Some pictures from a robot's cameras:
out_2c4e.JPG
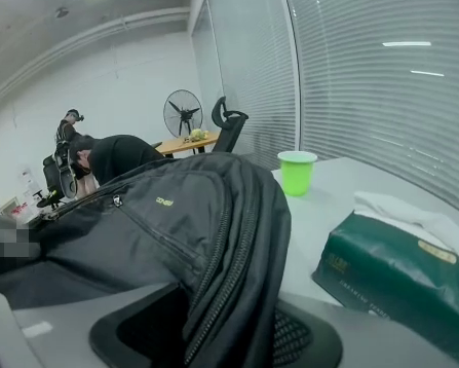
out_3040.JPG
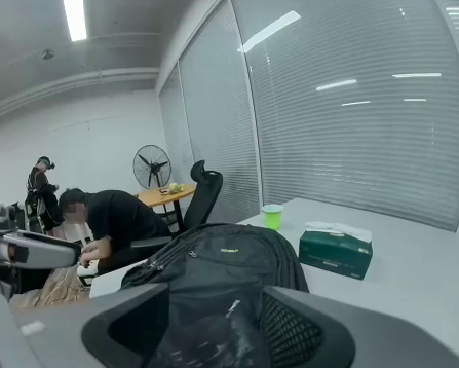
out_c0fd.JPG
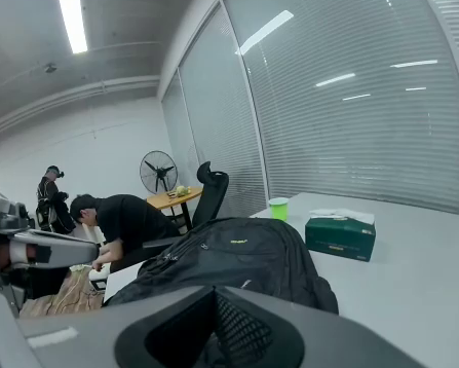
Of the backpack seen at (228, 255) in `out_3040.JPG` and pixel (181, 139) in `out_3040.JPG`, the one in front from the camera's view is the backpack seen at (228, 255) in `out_3040.JPG`.
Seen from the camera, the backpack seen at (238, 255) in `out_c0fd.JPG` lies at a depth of 13 inches.
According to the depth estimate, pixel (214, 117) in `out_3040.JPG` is 54 inches from the camera.
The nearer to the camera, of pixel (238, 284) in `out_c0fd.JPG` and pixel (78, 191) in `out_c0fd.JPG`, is pixel (238, 284) in `out_c0fd.JPG`.
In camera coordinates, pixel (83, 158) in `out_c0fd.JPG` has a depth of 81 inches.
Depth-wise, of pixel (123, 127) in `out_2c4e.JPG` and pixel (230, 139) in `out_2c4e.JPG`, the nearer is pixel (230, 139) in `out_2c4e.JPG`.
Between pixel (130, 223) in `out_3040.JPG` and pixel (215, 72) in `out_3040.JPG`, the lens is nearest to pixel (130, 223) in `out_3040.JPG`.
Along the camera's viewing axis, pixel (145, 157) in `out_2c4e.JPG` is 32 inches out.
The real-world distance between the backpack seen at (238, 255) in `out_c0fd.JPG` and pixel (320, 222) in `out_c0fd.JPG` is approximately 8 inches.
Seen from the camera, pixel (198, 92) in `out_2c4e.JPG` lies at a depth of 94 inches.
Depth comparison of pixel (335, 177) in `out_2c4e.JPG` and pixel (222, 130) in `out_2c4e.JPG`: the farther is pixel (222, 130) in `out_2c4e.JPG`.
